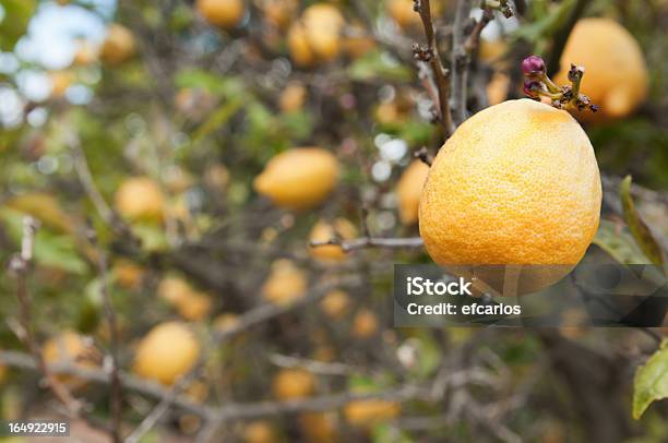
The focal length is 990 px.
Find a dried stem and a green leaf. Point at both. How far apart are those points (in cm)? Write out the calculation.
Dried stem: at (371, 242), depth ≈ 47.1 cm
Green leaf: at (639, 225), depth ≈ 45.9 cm
Offset across the image ≈ 12.4 cm
Depth offset = 47.1 − 45.9 = 1.2 cm
Straight-line distance = √(offset across the image² + depth offset²) = √(12.4² + 1.2²) = 12.5 cm
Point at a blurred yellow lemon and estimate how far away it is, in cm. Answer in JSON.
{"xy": [606, 68], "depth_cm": 60.7}
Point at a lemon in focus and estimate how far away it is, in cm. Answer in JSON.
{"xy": [513, 191], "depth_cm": 38.1}
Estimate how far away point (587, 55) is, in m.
0.602
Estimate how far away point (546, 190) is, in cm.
38.0
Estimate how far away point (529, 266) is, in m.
0.388
